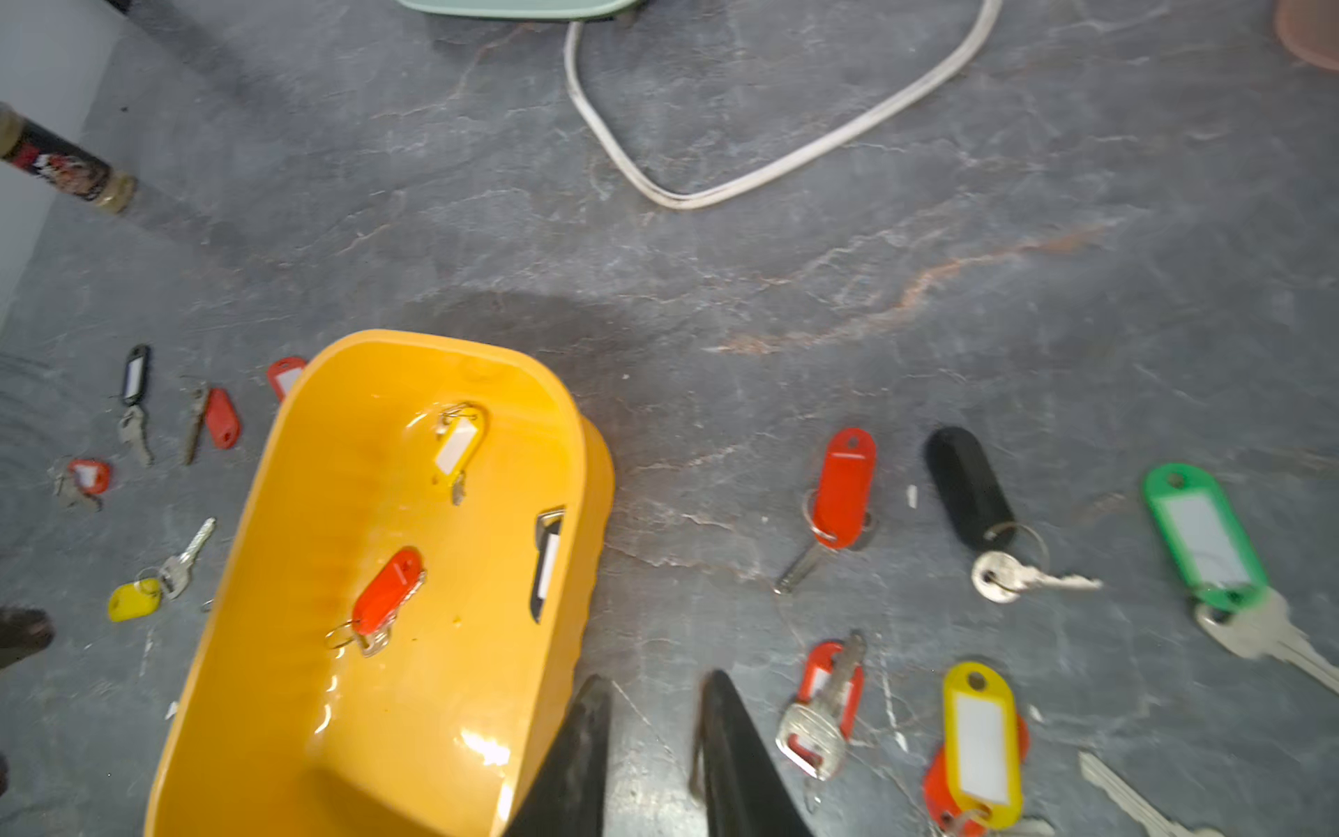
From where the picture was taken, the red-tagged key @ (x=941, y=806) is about 6.8 inches away.
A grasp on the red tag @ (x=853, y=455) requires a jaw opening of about 0.8 inches.
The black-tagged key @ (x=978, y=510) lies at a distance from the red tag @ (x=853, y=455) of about 2.0 inches.
